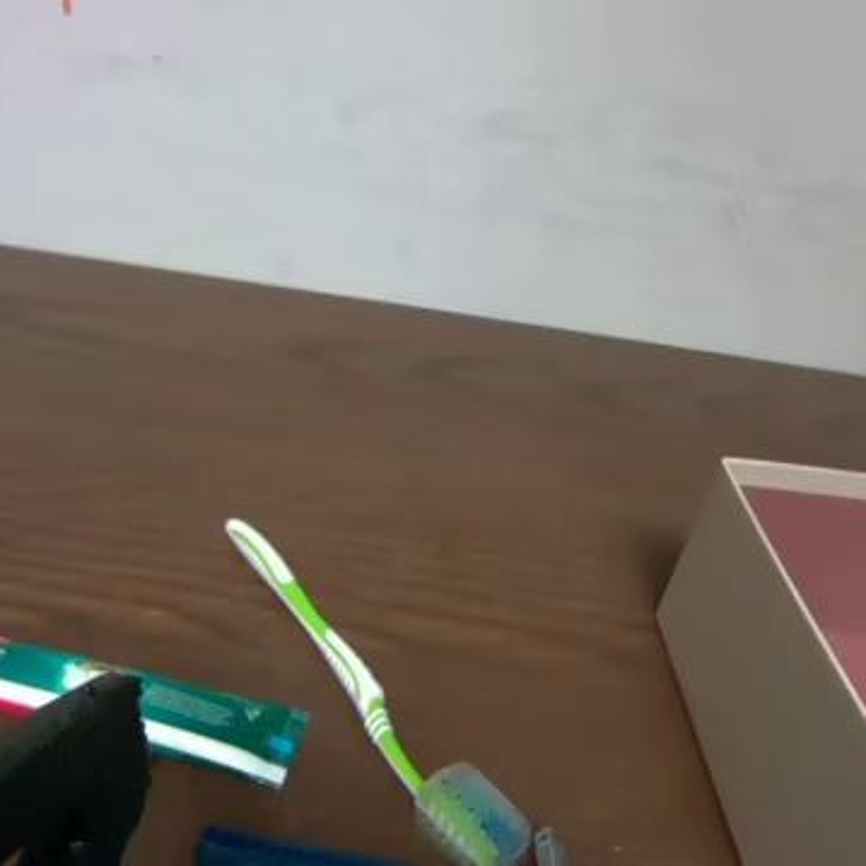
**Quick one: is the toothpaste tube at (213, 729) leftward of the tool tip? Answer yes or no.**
yes

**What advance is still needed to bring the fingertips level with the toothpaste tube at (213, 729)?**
119 mm

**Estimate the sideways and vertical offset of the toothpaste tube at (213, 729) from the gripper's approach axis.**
96 mm left, then 130 mm down

